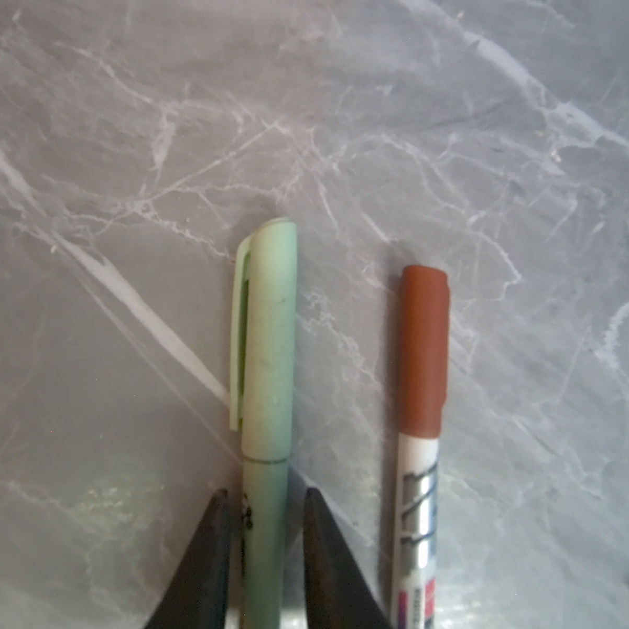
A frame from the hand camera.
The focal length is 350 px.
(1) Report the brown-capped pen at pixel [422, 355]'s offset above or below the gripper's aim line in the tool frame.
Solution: 3.6 cm up
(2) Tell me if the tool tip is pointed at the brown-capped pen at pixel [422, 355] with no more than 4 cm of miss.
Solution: nope
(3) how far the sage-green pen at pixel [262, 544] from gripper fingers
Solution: 1.0 cm
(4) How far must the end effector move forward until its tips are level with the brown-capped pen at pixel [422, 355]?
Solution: 1.5 cm
